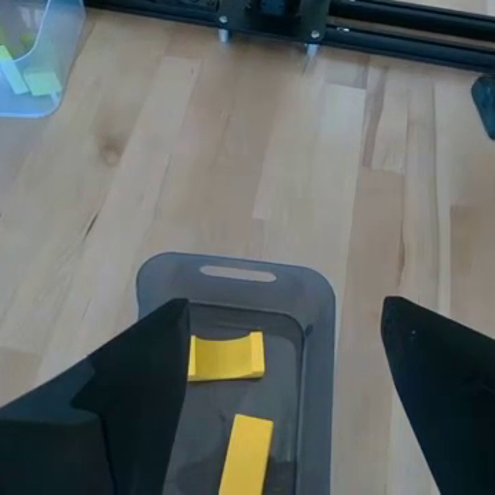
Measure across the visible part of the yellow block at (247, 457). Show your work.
True span ≈ 2.8 cm
Edge pixels: (227, 453), (265, 461)
Span in pixels = sqrt((265 - 227)^2 + (461 - 453)^2) = 39 px
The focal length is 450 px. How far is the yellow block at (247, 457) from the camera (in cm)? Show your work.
Depth = focal length * true span / span in pixels = 450 * 2.8 / 39 = 32.3 cm
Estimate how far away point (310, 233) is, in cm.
42.0
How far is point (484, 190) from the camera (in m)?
0.44
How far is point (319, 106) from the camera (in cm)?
48.6
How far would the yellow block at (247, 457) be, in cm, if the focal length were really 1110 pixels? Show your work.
Depth = focal length * true span / span in pixels = 1110 * 2.8 / 39 = 79.7 cm
